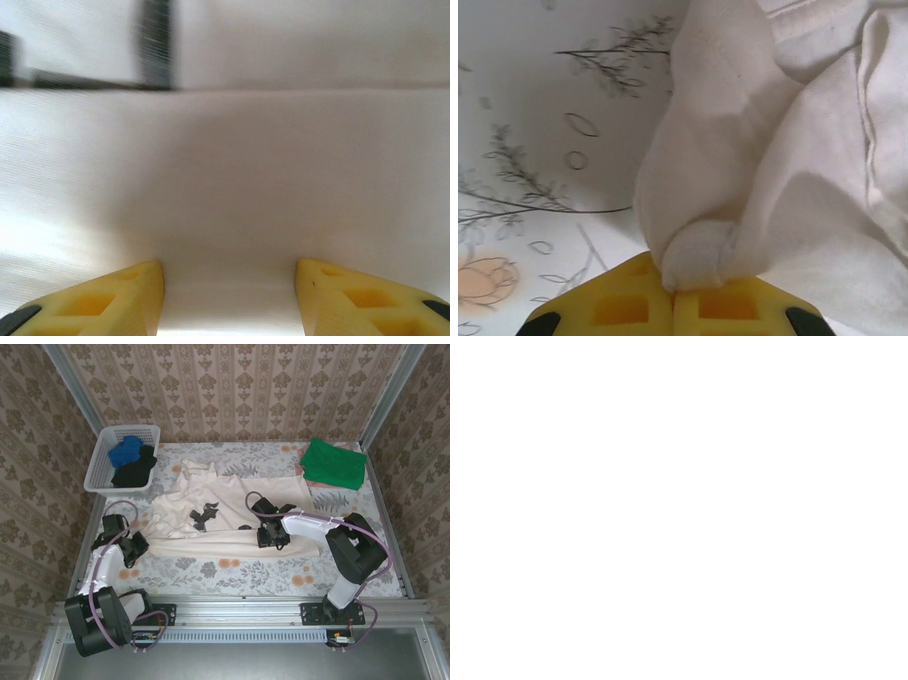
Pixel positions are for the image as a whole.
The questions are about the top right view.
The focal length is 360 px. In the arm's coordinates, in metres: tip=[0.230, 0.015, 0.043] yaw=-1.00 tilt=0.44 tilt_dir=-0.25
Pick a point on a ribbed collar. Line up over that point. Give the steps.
Ribbed collar: at (819, 1)
Spot straight below the gripper: (641, 225)
Error right in the picture ~ 0.063 m
Error up in the picture ~ 0.076 m
Picture right, in the arm's axes = (cos(yaw), sin(yaw)) = (cos(-1.00), sin(-1.00)) = (0.540, -0.841)
Picture up, in the arm's axes = (-sin(yaw), cos(yaw)) = (0.841, 0.540)
Move = error right * picture right + error up * picture up = 0.063 * (0.540, -0.841) + 0.076 * (0.841, 0.540) = (0.098, -0.012) m
New position = tip + move = (0.230, 0.015) + (0.098, -0.012) = (0.328, 0.003) m
Distance to move = sqrt(0.098**2 + (-0.012)**2) = 0.099 m
Lined up before moving (within 0.02 m)? 0.099 >= 0.02, so no
